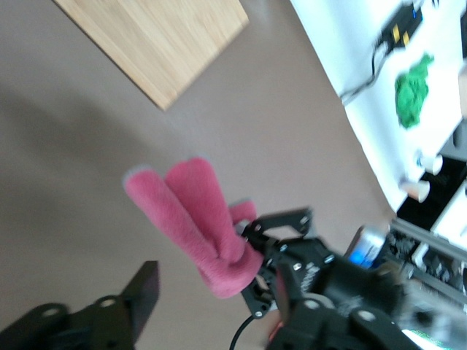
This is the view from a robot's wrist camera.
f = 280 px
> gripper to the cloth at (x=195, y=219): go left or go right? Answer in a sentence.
The lateral correction needed for the cloth at (x=195, y=219) is to the left.
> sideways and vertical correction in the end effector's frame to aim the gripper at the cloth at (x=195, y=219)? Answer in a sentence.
The alignment correction needed for the cloth at (x=195, y=219) in gripper coordinates is 2.1 cm to the left and 2.4 cm up.
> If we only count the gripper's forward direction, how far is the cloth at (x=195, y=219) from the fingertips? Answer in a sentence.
The approach depth from the fingertips to the cloth at (x=195, y=219) is about 6.2 cm.
